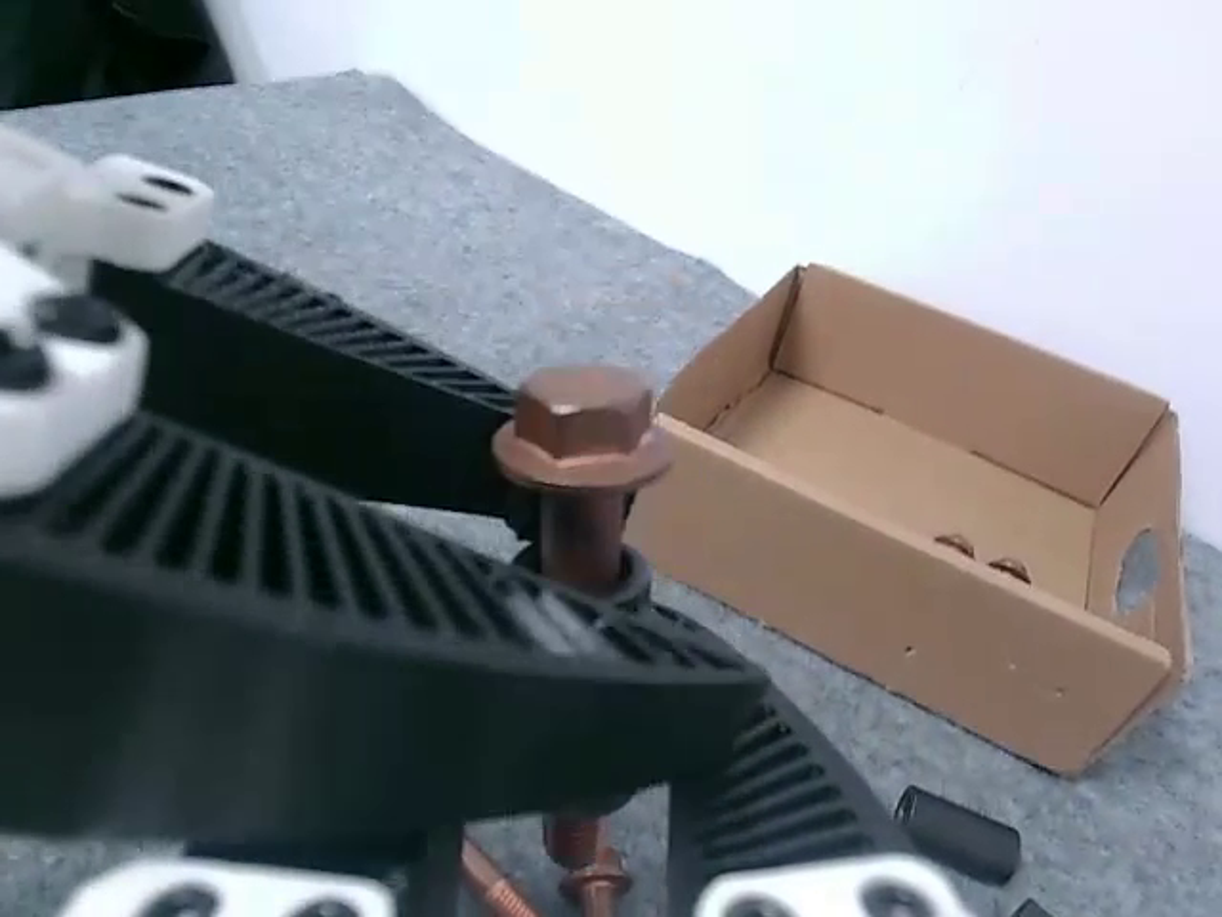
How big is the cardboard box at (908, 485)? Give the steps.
True size ≈ 20.2 cm
Edge pixels: (681, 372), (1185, 624)
Apparent size = √((1185 − 681)² + (624 − 372)²) = 563 px
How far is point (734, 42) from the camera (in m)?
0.506
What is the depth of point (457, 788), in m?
0.067
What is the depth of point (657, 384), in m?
0.453
